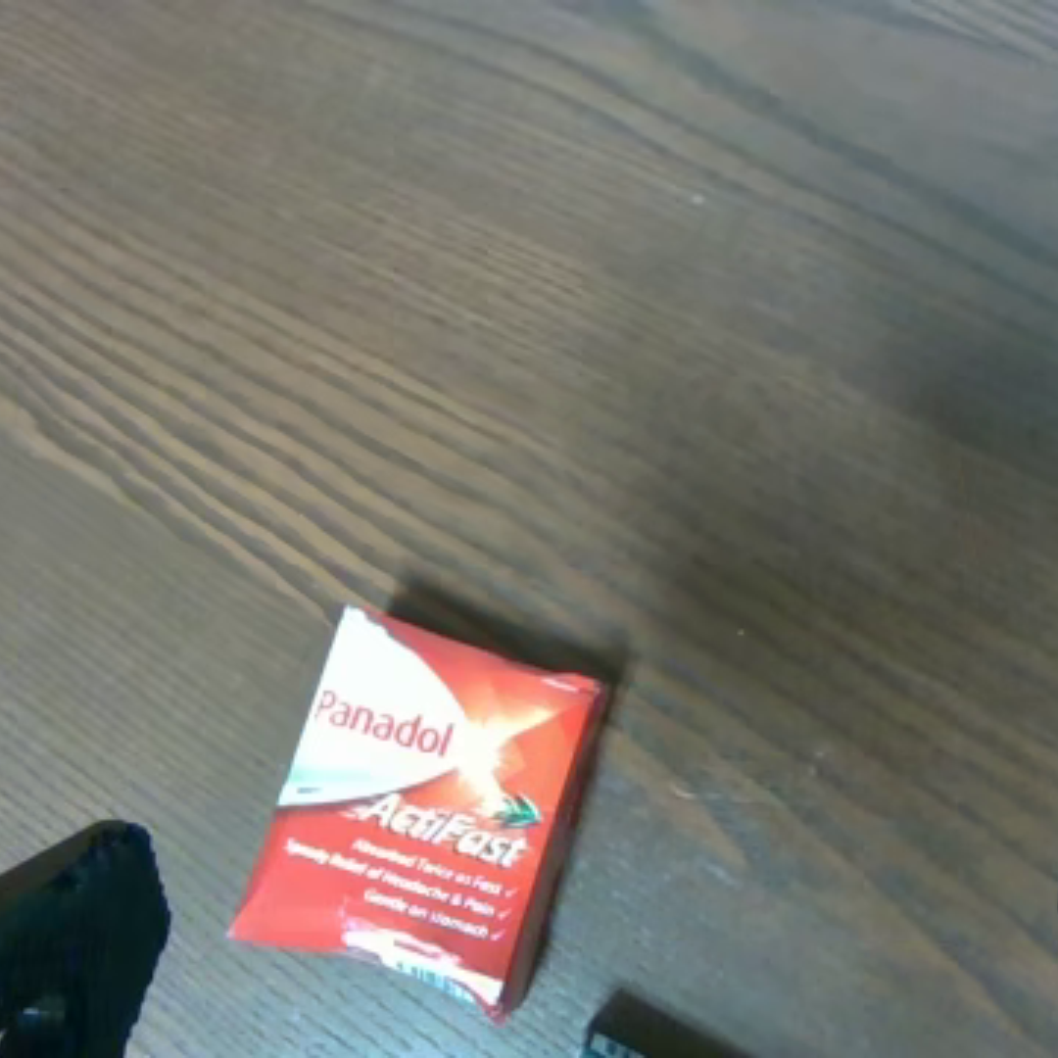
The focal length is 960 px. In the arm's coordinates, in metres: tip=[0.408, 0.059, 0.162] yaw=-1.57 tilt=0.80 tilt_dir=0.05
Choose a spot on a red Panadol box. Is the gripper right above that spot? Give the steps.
Red Panadol box: at (409, 865)
Going straight down, the gripper lands at: (615, 871)
Offset right in the picture ≈ -0.048 m
Offset up in the picture ≈ 0.000 m
Picture right, in the arm's axes = (cos(yaw), sin(yaw)) = (cos(-1.57), sin(-1.57)) = (0.001, -1.000)
Picture up, in the arm's axes = (-sin(yaw), cos(yaw)) = (1.000, 0.001)
Move = offset right × picture right + offset up × picture up = -0.048 × (0.001, -1.000) + 0.000 × (1.000, 0.001) = (0.000, 0.048) m
Goal = tip + move = (0.408, 0.059) + (0.000, 0.048) = (0.408, 0.107) m
Length of the move = √(0.000² + 0.048²) = 0.048 m
Lined up (within 0.02 m)? 0.048 ≥ 0.02, so no
